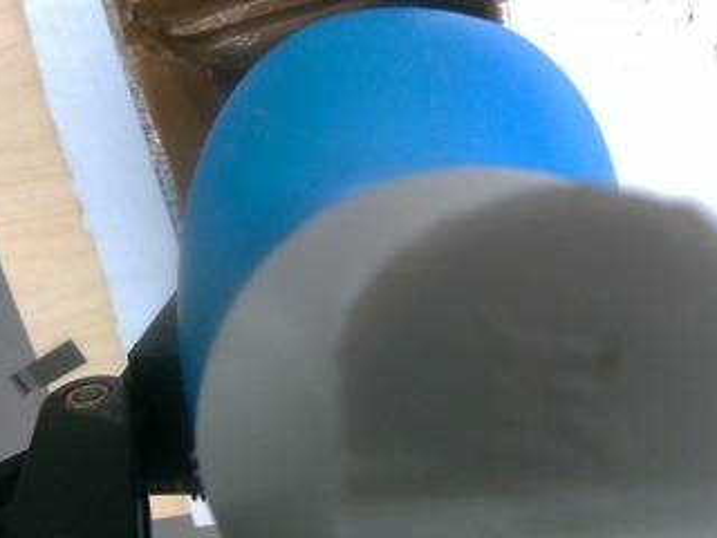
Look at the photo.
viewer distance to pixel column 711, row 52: 29.3 centimeters
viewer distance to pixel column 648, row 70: 29.4 centimeters
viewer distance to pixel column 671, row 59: 29.3 centimeters
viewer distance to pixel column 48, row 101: 28.7 centimeters
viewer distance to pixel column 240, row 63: 20.2 centimeters
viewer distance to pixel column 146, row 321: 32.0 centimeters
